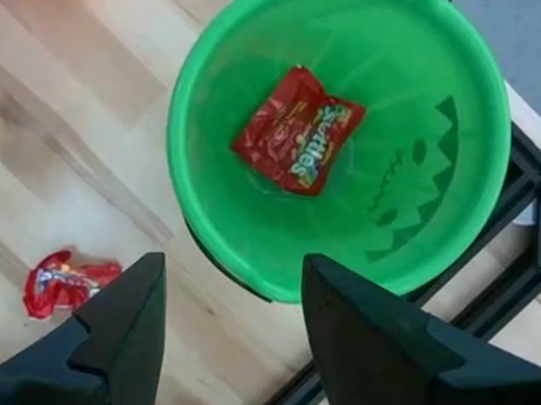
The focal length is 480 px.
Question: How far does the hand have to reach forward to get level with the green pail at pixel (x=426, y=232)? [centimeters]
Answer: 14.1

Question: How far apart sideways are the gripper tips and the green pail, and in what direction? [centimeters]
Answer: right 11.1

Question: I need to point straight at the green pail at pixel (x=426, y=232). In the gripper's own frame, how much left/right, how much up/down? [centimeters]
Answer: right 11.1, down 5.3

